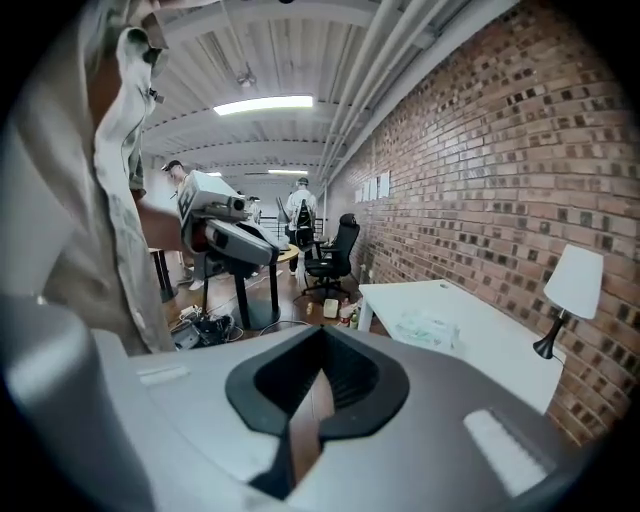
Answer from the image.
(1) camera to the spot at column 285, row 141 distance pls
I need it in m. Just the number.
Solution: 3.23
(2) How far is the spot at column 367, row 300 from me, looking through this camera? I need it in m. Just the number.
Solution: 0.62
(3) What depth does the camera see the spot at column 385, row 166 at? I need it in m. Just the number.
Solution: 1.48
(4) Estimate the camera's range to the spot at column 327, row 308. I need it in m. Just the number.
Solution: 1.59
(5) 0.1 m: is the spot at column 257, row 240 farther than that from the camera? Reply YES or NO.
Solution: YES
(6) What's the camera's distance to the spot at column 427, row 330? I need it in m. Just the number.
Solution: 0.34
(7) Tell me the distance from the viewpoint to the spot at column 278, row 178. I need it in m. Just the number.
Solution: 4.32
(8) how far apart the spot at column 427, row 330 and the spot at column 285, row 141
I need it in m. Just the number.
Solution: 4.33
